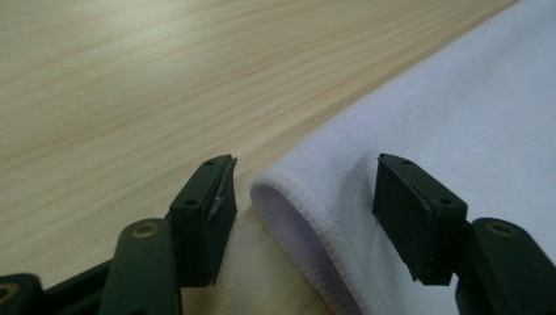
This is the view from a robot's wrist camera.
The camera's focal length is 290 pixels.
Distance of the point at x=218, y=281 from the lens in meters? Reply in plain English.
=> 0.100 meters from the camera.
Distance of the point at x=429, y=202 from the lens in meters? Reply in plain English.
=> 0.069 meters from the camera.
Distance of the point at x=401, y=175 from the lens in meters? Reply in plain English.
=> 0.082 meters from the camera.
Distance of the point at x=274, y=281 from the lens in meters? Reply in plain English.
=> 0.104 meters from the camera.
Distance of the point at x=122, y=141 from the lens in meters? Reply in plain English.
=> 0.117 meters from the camera.
